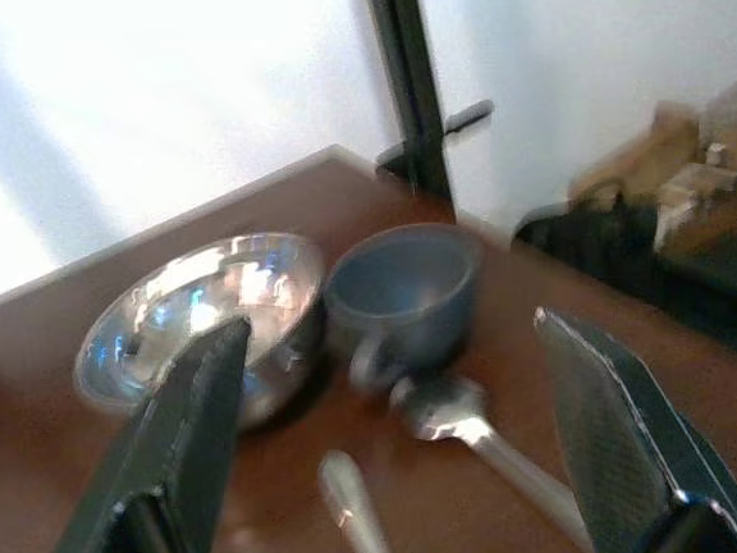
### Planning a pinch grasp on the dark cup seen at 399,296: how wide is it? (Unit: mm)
89 mm.

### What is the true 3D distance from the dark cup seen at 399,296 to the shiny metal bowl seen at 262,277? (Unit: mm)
99 mm.

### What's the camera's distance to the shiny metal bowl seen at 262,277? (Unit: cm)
36.9 cm.

